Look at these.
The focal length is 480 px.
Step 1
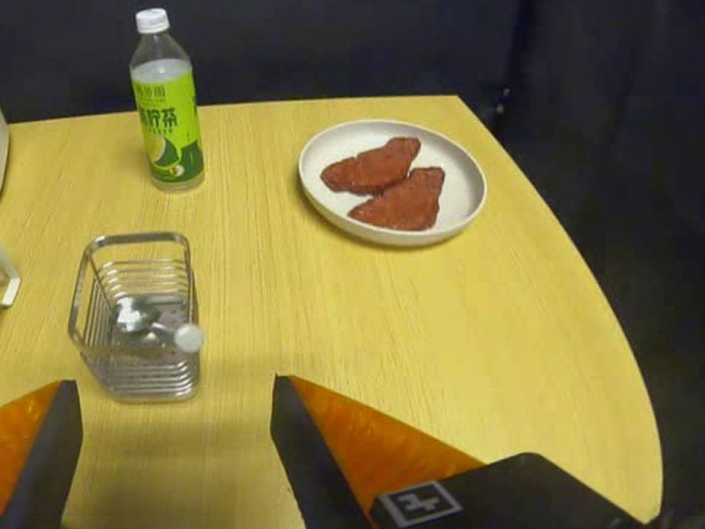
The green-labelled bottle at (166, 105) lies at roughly 39.2 centimeters from the camera.
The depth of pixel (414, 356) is 36.8 centimeters.
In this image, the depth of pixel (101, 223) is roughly 42.7 centimeters.
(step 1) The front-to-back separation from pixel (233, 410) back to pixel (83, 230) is 9.9 centimeters.
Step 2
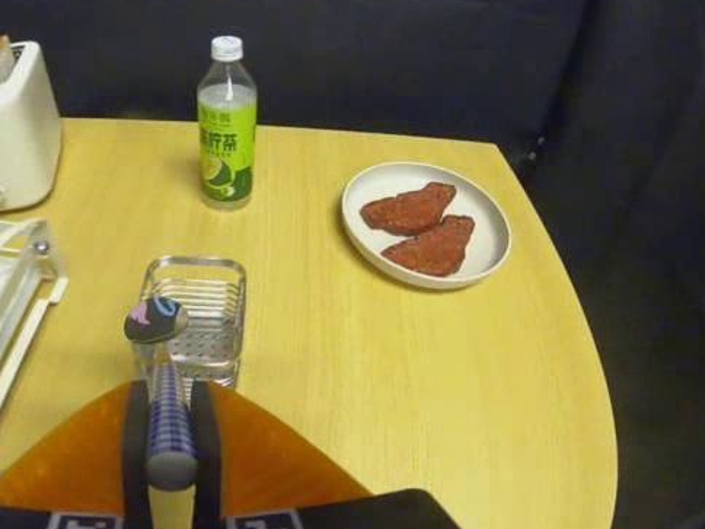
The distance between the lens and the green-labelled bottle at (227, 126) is 43.4 centimeters.
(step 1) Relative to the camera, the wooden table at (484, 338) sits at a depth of 38.5 centimeters.
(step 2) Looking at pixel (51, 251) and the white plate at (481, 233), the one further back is the white plate at (481, 233).
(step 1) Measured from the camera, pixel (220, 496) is 27.2 centimeters away.
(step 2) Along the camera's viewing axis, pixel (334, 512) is 7.9 centimeters out.
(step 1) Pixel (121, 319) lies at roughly 31.7 centimeters from the camera.
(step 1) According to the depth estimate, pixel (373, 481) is 9.8 centimeters from the camera.
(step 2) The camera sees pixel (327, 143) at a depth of 64.6 centimeters.
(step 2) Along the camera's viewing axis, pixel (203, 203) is 52.1 centimeters out.
